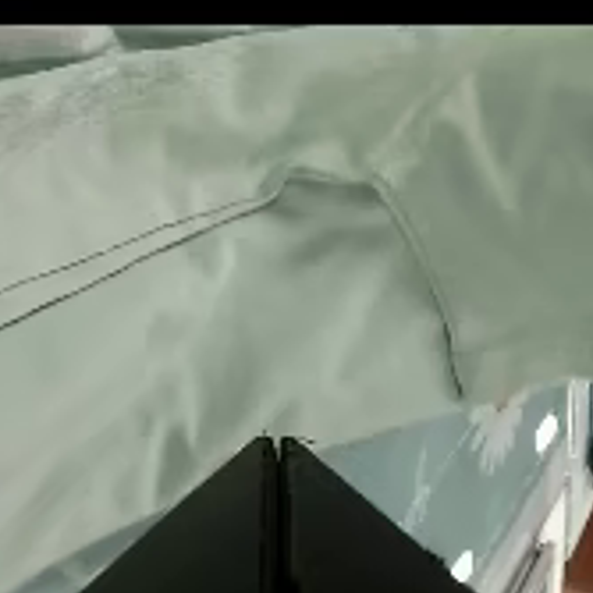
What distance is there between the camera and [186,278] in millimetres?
279

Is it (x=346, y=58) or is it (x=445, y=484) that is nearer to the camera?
(x=346, y=58)

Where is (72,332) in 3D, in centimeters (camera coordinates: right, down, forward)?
(-6.3, 1.0, 23.8)

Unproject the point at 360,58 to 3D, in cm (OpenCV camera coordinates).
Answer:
(2.6, -9.9, 35.9)

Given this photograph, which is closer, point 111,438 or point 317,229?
point 111,438

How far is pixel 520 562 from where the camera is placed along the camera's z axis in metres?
0.661

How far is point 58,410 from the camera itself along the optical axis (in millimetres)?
236

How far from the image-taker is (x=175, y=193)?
268mm

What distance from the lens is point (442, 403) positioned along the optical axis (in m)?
0.484

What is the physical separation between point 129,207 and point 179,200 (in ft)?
0.074

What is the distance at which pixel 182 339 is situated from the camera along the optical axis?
11.03 inches

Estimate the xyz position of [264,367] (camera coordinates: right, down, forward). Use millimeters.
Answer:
(-12, 27, 325)

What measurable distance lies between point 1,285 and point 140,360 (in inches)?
2.33

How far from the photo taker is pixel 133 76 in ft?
0.810

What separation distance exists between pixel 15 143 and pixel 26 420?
0.072 meters

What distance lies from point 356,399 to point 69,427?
180 millimetres

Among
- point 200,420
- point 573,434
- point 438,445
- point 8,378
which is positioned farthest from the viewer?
point 573,434

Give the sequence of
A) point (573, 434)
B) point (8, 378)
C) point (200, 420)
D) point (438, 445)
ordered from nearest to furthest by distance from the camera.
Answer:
point (8, 378) → point (200, 420) → point (438, 445) → point (573, 434)

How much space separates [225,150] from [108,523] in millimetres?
127

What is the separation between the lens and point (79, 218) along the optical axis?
0.773 ft

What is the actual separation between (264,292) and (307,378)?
0.169 feet

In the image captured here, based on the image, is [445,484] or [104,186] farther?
[445,484]

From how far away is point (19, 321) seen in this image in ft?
0.726
